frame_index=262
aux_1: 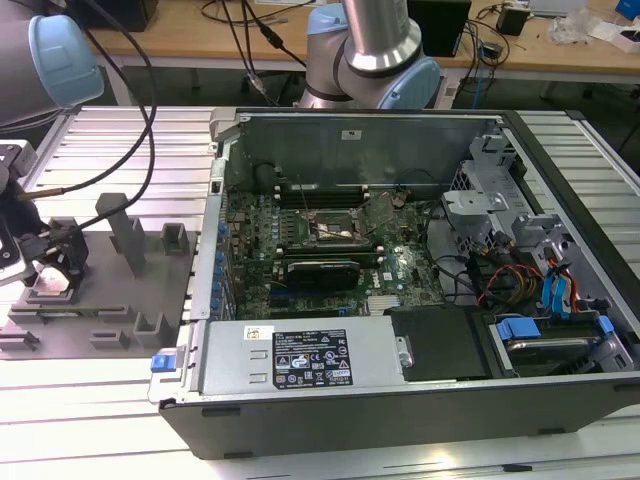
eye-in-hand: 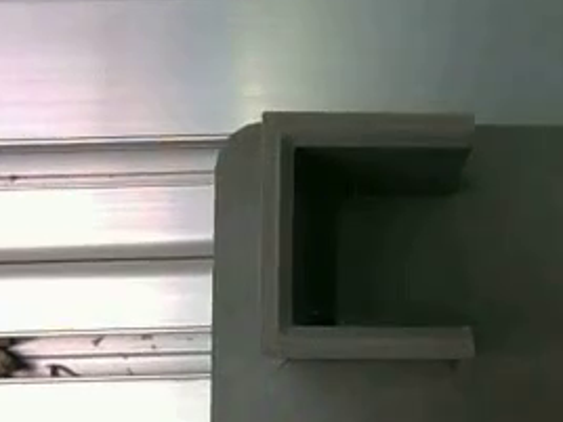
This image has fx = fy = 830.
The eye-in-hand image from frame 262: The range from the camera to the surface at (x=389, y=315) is 6.5 inches.
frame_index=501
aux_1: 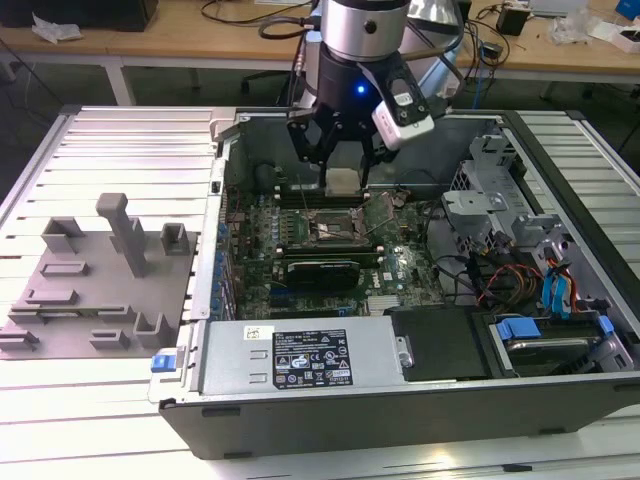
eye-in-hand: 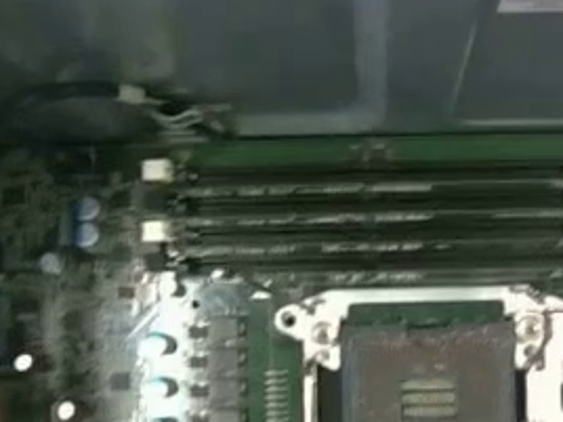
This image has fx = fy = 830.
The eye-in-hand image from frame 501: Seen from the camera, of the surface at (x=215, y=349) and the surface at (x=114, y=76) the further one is the surface at (x=215, y=349).
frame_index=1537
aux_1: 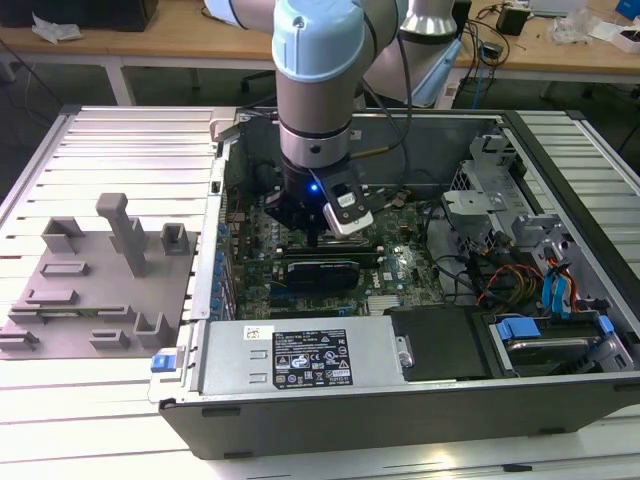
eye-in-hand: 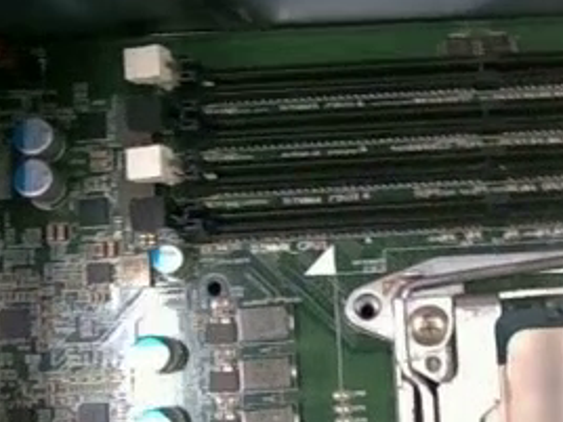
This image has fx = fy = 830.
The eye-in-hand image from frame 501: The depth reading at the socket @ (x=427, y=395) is 10.8 inches.
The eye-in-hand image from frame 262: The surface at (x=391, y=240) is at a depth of 6.6 inches.
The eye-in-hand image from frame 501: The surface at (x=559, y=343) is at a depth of 10.6 inches.
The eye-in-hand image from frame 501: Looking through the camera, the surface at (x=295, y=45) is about 8.0 inches away.
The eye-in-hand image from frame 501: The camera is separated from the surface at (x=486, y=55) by 8.5 inches.
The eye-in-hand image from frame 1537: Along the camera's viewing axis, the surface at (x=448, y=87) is 7.2 inches out.
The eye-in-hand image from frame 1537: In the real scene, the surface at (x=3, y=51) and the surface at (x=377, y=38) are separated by 3.1 inches, point to point.
